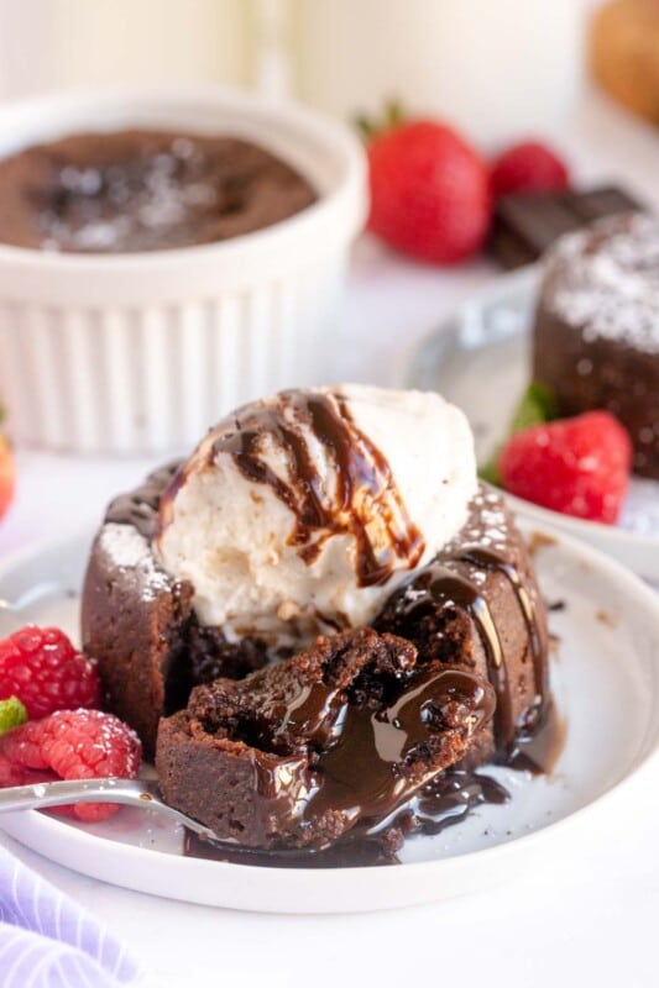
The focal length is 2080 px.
1. Of the two, the vanilla ice cream scoop at x=315, y=508 and the strawberry at x=428, y=192, which one is farther back?
The strawberry.
2. Of the two, the chocolate bar piece at x=548, y=220 and the chocolate lava cake at x=346, y=678, which one is farther back?
The chocolate bar piece.
3. For my lab report, what is the width of the strawberry at x=428, y=192?
~1.2 inches.
